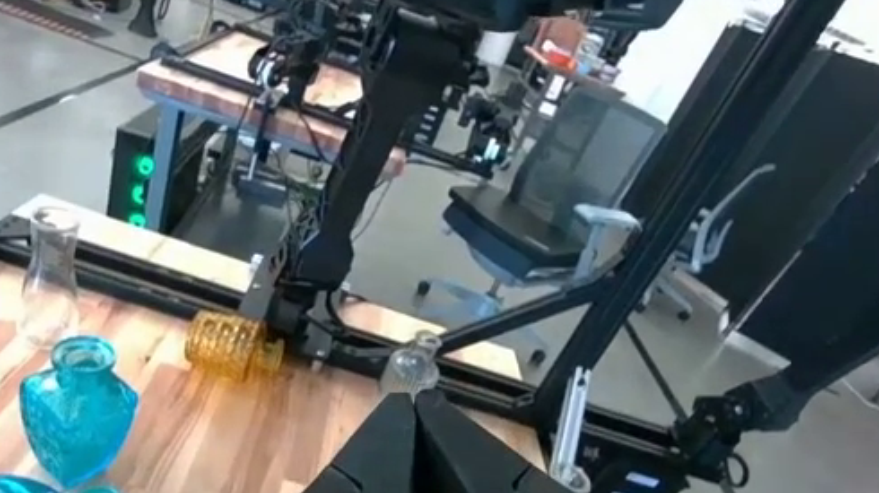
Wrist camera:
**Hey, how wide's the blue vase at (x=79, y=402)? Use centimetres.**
8.4

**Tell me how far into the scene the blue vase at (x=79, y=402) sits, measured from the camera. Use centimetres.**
44.8

